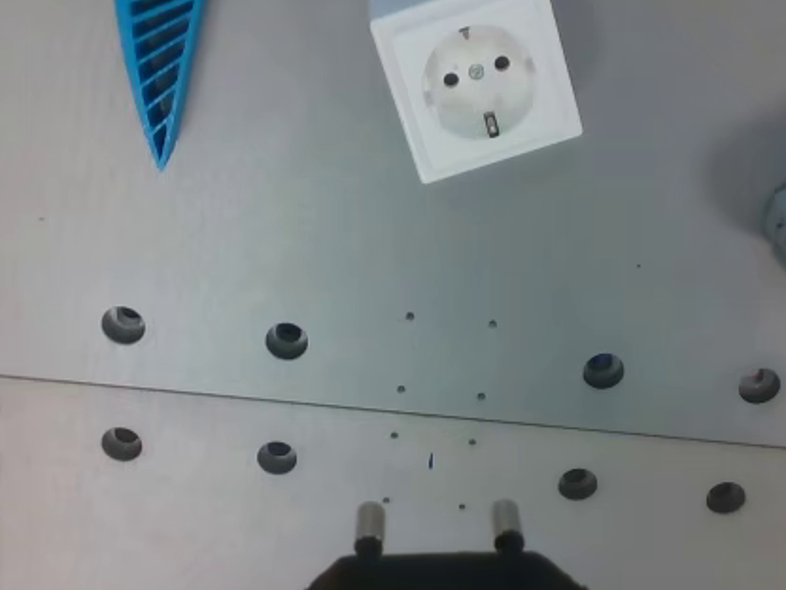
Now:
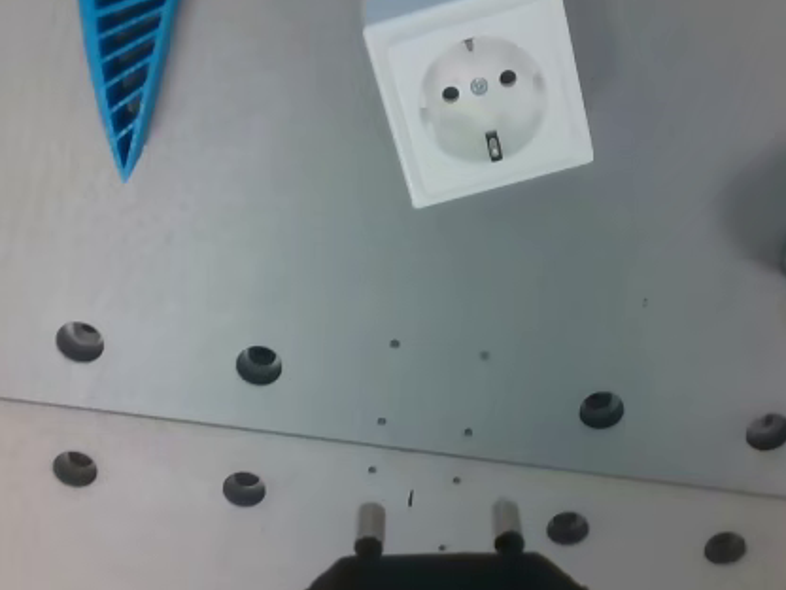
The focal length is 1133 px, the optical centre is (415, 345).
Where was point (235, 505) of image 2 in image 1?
[268, 474]
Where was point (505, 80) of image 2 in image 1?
[499, 65]
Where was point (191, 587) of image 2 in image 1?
[231, 552]
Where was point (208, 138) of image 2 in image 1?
[234, 132]
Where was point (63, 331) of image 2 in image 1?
[107, 316]
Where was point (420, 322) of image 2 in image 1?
[432, 294]
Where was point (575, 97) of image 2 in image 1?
[562, 76]
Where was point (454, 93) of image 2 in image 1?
[454, 79]
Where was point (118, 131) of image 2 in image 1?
[153, 126]
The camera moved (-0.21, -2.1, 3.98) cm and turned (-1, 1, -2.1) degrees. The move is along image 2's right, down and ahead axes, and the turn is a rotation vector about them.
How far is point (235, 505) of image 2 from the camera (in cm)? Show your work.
Match in image 1: (268, 474)
Lens distortion: small
Without the rotation = (268, 474) rotated by (1, -1, 2.1) degrees = (244, 448)
Parallax in y = 448 - 505 = -57 px
Pixels from centre = 448 - 345 = 103 px
Depth = (focal length * move down - pixels from centre * move ahead) / parallax = (1133 * (-2.1) - 103 * 3.98) / (-57) = (-2379.3 - 409.94) / (-57) = -2789.24 / (-57) = 48.9 cm
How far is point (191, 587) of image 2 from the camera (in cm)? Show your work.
Match in image 1: (231, 552)
Lens distortion: small
Without the rotation = (231, 552) rotated by (1, -1, 2.1) degrees = (204, 525)
Parallax in y = 525 - 587 = -62 px
Pixels from centre = 525 - 345 = 180 px
Depth = (focal length * move down - pixels from centre * move ahead) / parallax = (1133 * (-2.1) - 180 * 3.98) / (-62) = (-2379.3 - 716.4) / (-62) = -3095.7 / (-62) = 49.9 cm
